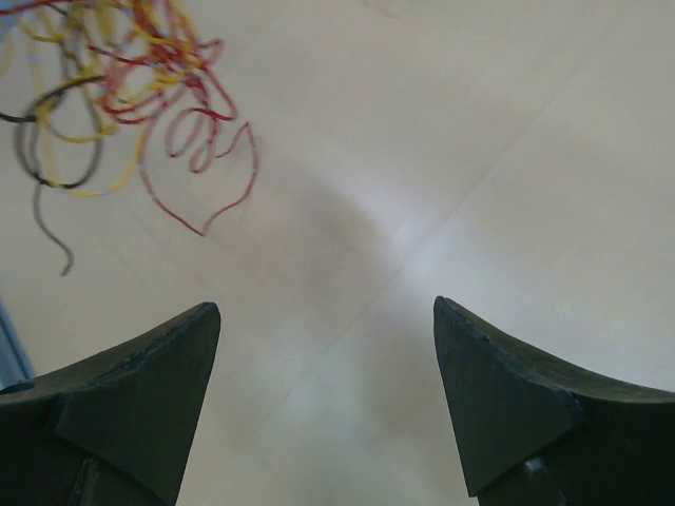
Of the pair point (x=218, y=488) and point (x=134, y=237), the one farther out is point (x=134, y=237).
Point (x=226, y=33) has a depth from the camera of 32.4 centimetres.
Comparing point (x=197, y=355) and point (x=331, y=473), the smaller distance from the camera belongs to point (x=197, y=355).
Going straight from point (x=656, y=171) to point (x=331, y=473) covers 21.6 centimetres.
